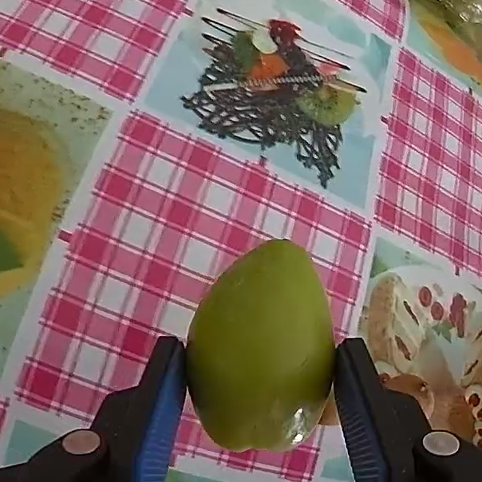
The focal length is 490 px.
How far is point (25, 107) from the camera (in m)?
0.17
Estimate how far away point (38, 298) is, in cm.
15.9
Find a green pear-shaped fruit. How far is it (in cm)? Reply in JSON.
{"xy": [261, 334], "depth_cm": 10.7}
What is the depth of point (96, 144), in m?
0.18
